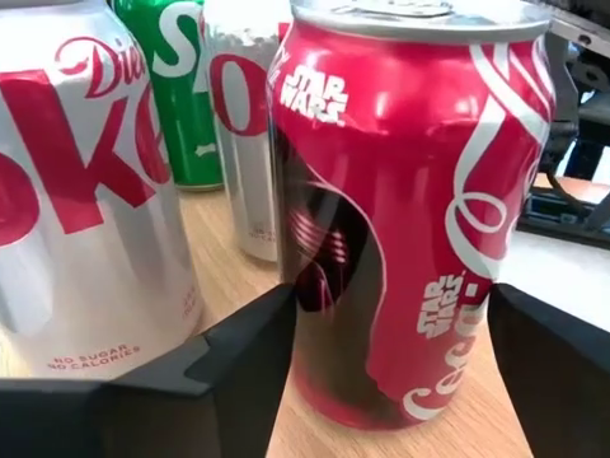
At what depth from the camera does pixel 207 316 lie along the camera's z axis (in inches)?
6.91

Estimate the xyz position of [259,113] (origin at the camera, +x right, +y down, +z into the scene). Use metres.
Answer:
(-0.016, -0.043, 0.156)

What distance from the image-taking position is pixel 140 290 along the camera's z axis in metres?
0.13

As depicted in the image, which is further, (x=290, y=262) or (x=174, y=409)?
(x=290, y=262)

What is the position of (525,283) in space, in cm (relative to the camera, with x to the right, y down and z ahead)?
(22.1, 5.4, 39.3)

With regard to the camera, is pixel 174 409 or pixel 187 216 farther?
pixel 187 216

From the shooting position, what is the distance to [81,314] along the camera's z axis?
124 millimetres

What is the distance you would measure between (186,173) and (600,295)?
39.0 centimetres

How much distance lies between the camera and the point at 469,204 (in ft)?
0.26

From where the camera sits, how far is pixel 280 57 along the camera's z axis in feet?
0.29

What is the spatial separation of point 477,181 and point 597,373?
37 millimetres

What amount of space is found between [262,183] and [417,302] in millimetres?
99

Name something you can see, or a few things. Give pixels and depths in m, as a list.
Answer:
- shelf board [235,261]: 0.205 m
- silver Diet Coke can [57,191]: 0.104 m

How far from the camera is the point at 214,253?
0.693ft

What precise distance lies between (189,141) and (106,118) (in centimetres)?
13.5

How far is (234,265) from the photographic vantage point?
0.666ft

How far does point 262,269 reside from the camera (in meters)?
0.20

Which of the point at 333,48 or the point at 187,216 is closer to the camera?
the point at 333,48
